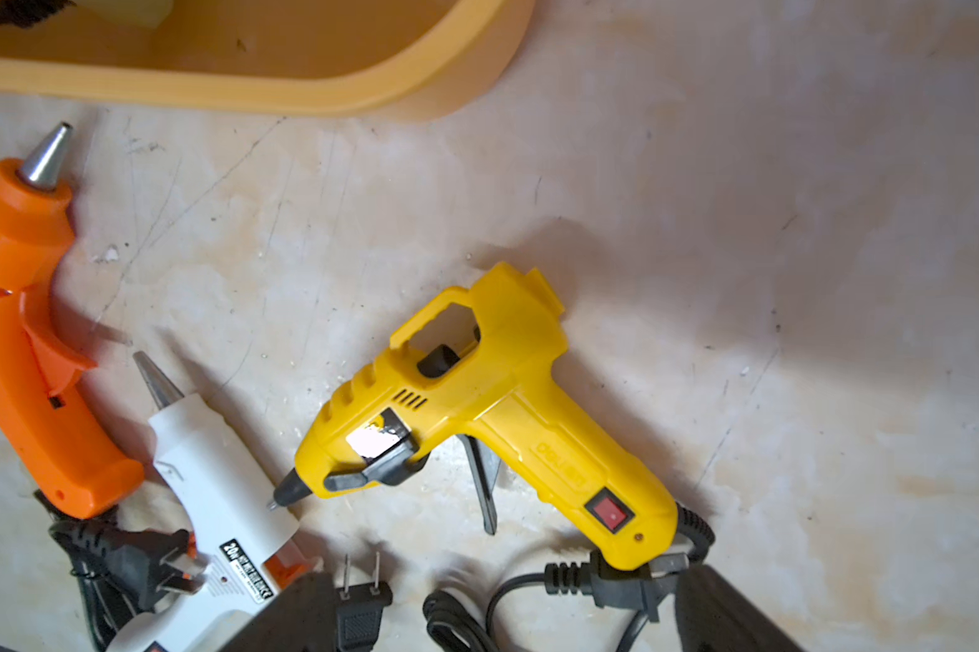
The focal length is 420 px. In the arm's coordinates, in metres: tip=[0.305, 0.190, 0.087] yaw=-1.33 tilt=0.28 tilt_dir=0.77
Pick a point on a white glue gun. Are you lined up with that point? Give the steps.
White glue gun: at (220, 475)
Going straight down, the gripper lands at: (524, 471)
Gap right in the image ≈ -0.131 m
Gap up in the image ≈ -0.012 m
Image right, in the arm's axes = (cos(yaw), sin(yaw)) = (cos(-1.33), sin(-1.33)) = (0.238, -0.971)
Image up, in the arm's axes = (-sin(yaw), cos(yaw)) = (0.971, 0.238)
Move = gap right × image right + gap up × image up = -0.131 × (0.238, -0.971) + (-0.012) × (0.971, 0.238) = (-0.043, 0.124) m
Target = tip + move = (0.305, 0.190) + (-0.043, 0.124) = (0.262, 0.314) m
Distance to move = √((-0.043)² + 0.124²) = 0.131 m
Lined up (within 0.02 m)? 0.131 ≥ 0.02, so no
